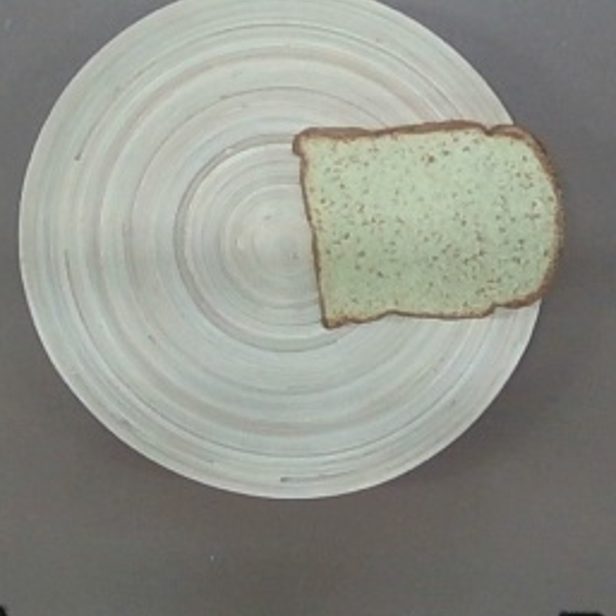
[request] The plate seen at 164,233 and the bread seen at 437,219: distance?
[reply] They're about 162 millimeters apart.
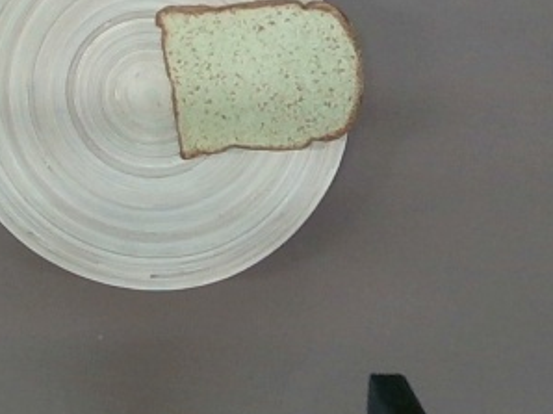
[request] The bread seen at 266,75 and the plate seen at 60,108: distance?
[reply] They're about 164 millimeters apart.
